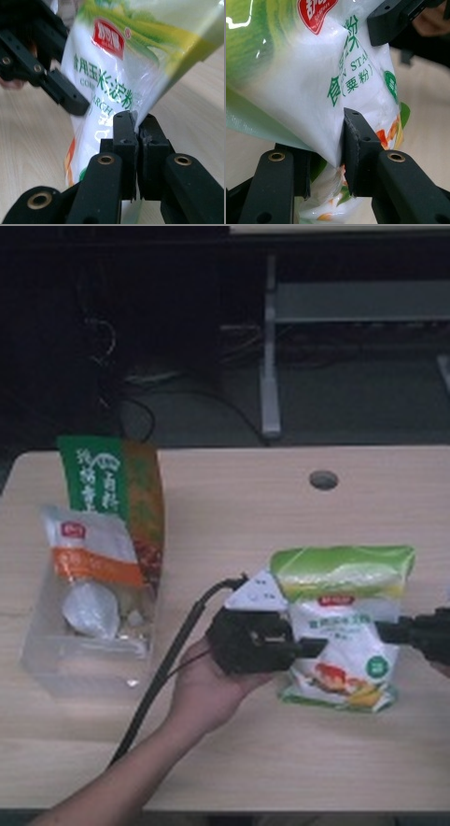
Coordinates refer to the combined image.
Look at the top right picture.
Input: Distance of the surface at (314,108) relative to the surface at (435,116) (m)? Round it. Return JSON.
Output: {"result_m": 0.25}
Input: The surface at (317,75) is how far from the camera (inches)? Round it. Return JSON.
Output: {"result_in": 3}
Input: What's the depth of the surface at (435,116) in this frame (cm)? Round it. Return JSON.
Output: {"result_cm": 28}
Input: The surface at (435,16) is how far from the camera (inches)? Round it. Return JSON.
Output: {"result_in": 8}
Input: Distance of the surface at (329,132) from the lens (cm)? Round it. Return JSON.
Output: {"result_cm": 8}
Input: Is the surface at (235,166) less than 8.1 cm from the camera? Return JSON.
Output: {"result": false}
